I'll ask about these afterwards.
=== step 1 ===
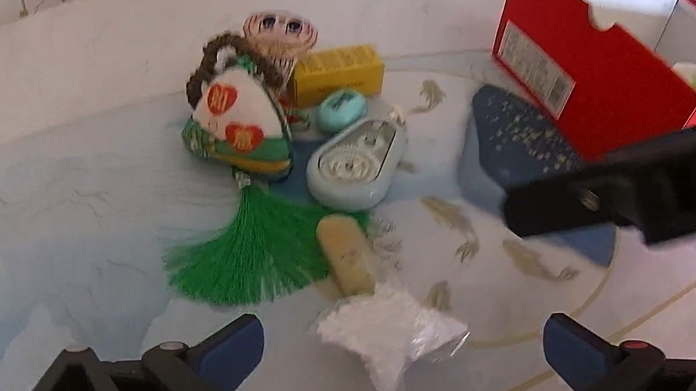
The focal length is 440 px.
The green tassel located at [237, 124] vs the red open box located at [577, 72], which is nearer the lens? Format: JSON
{"answer": "green tassel"}

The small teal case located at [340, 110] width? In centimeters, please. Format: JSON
{"answer_cm": 4.1}

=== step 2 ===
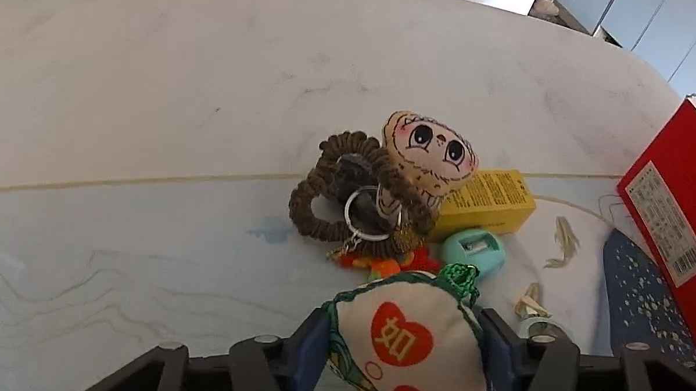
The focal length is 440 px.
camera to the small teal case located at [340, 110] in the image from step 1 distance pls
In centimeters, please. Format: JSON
{"answer_cm": 29.4}

